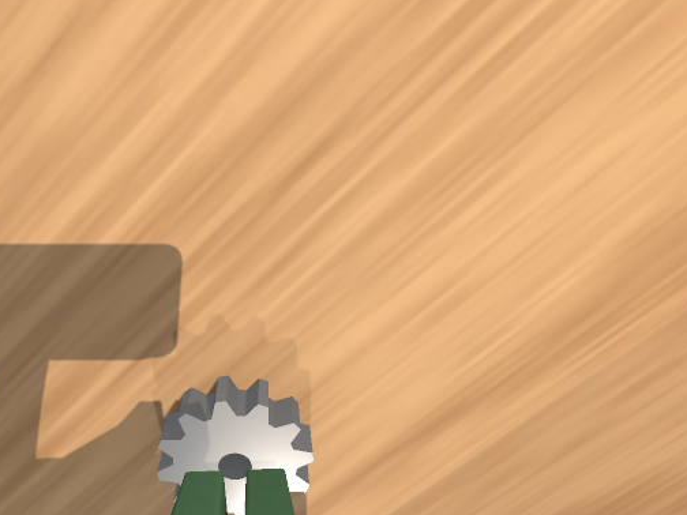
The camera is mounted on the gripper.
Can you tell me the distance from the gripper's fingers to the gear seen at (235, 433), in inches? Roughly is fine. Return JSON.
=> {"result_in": 3}
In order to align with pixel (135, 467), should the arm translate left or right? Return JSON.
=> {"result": "left"}
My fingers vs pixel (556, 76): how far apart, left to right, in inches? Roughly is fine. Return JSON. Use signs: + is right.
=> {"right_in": 4}
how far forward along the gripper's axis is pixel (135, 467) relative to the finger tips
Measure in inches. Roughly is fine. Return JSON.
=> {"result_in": 4}
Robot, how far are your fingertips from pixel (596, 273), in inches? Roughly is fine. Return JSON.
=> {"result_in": 6}
